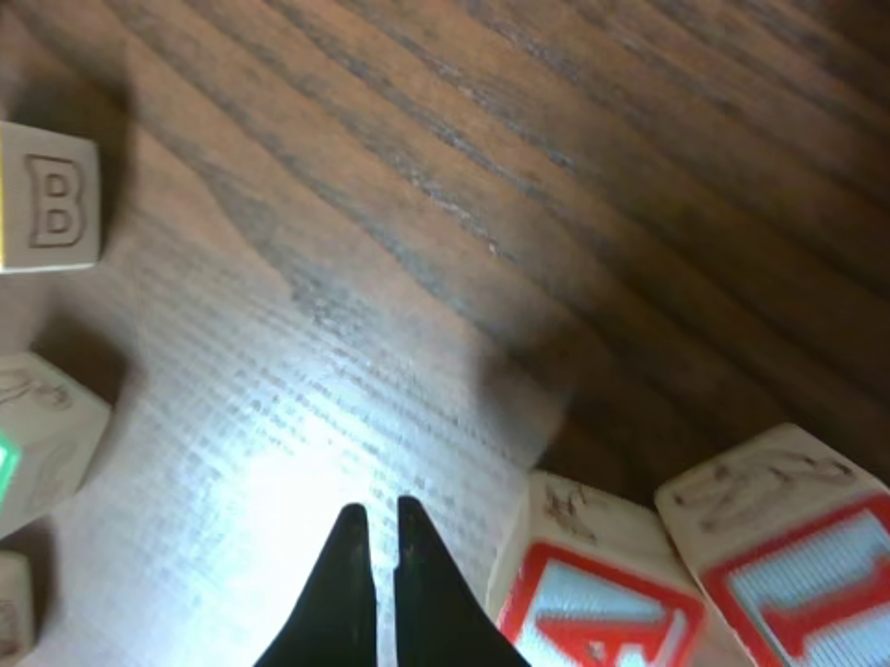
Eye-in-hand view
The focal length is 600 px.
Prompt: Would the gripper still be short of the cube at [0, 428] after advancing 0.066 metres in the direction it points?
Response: No

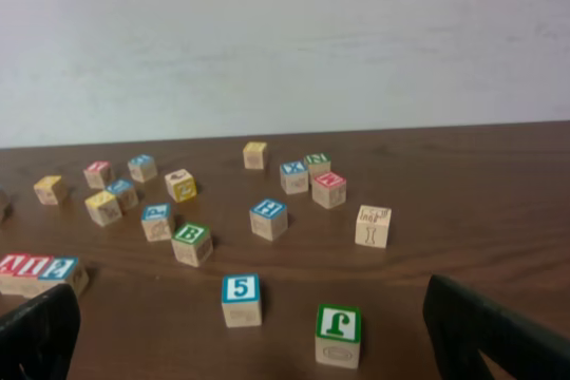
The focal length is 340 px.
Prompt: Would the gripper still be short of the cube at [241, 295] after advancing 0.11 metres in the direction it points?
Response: Yes

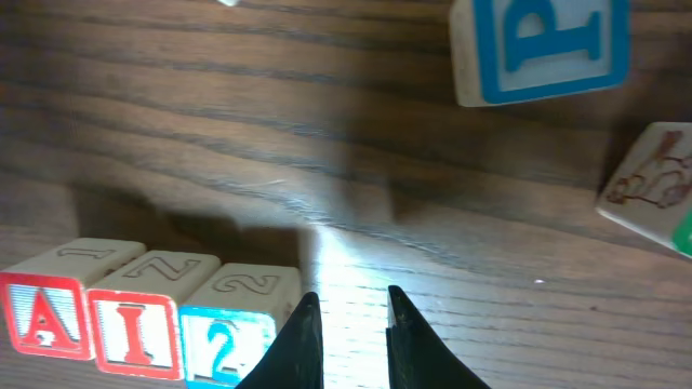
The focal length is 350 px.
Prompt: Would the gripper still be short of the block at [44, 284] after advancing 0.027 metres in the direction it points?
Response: No

